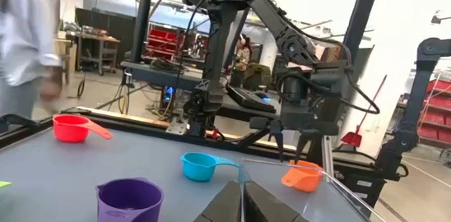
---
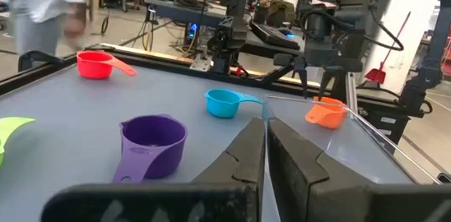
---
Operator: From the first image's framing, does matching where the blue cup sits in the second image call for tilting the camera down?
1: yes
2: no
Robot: 1
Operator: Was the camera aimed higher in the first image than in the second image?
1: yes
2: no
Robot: 1
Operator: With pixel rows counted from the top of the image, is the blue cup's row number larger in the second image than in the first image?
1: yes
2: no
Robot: 2
